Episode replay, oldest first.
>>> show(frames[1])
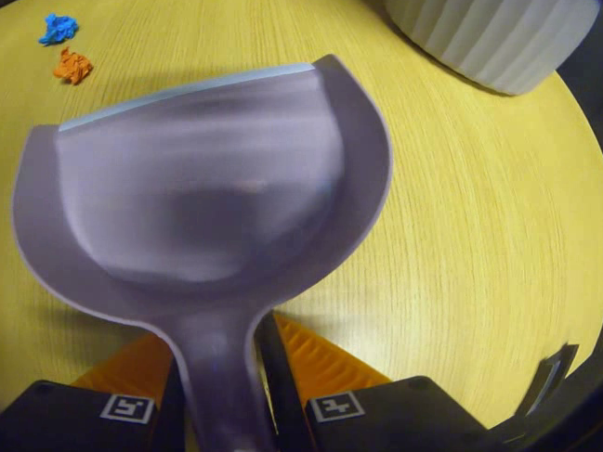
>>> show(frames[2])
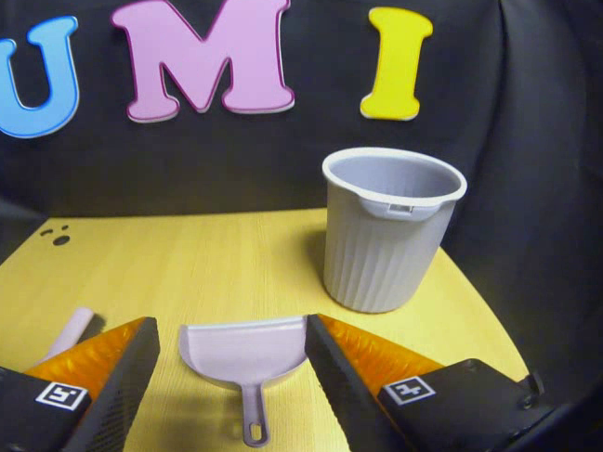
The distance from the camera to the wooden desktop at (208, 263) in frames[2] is 570 mm.
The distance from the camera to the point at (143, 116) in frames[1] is 155 mm.
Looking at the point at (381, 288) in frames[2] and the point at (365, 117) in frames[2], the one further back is the point at (365, 117) in frames[2].
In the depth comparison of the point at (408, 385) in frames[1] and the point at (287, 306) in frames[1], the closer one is the point at (408, 385) in frames[1].
